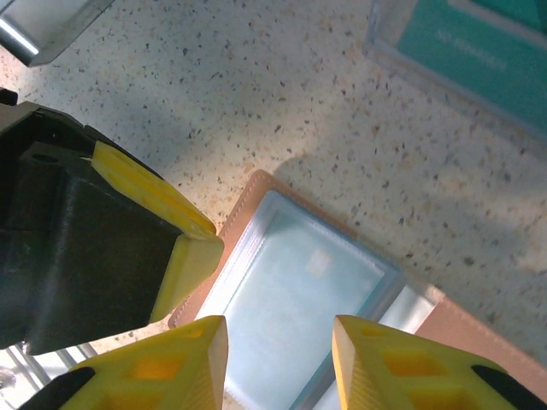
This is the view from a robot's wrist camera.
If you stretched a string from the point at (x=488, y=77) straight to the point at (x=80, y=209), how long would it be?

14.6 centimeters

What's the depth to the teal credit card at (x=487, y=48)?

11.8 centimeters

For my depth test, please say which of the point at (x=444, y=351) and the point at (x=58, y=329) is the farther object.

the point at (x=58, y=329)

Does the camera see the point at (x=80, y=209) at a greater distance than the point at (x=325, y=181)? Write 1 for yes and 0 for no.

0

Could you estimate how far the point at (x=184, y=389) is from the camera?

5.7 centimeters

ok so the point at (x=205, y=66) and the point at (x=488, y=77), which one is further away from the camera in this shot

the point at (x=205, y=66)

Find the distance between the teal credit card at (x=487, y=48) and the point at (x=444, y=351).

10.8 centimeters

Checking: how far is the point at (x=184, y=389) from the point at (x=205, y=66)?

16.7 centimeters

